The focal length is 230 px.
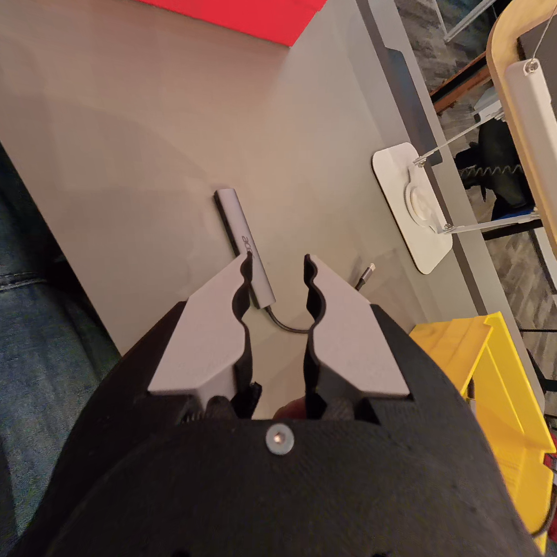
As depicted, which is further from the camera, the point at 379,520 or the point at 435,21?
the point at 435,21

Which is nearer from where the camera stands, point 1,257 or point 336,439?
point 336,439

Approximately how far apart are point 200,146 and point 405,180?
36.4cm

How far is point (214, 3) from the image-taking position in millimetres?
240

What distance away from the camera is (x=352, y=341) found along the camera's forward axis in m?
0.077

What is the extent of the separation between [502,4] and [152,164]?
650.2 centimetres

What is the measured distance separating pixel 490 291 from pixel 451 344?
0.405m

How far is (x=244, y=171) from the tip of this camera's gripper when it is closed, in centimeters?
14.5

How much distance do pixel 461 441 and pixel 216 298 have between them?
8.4 centimetres

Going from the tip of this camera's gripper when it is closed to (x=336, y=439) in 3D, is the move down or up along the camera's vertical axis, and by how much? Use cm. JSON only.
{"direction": "down", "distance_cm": 4.9}

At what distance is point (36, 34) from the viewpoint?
0.570ft

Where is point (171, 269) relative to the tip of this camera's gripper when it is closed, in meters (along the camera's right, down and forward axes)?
(-0.091, 0.007, 0.044)

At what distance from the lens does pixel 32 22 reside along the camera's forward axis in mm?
173

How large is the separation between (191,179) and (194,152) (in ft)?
0.094

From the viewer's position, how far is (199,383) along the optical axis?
64 mm

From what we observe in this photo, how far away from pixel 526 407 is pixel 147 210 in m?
0.506

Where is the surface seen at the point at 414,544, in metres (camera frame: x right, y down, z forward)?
(0.022, 0.043, 0.037)

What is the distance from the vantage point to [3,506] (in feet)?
0.476

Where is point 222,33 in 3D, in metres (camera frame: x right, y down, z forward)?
(-0.063, -0.277, 0.264)

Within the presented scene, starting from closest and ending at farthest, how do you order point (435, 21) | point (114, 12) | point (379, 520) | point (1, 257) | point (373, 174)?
point (379, 520) → point (1, 257) → point (114, 12) → point (373, 174) → point (435, 21)

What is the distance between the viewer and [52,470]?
166 millimetres

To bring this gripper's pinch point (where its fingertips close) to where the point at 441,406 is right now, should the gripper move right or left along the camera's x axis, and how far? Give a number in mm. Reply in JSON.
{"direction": "right", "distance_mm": 41}

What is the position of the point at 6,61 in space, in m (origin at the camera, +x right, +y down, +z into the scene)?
(-0.189, -0.151, 0.162)

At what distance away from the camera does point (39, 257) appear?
0.654 ft

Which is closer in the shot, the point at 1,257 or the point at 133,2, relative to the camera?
the point at 1,257

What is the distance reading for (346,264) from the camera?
311 mm

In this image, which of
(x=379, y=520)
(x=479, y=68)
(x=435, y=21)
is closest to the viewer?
(x=379, y=520)
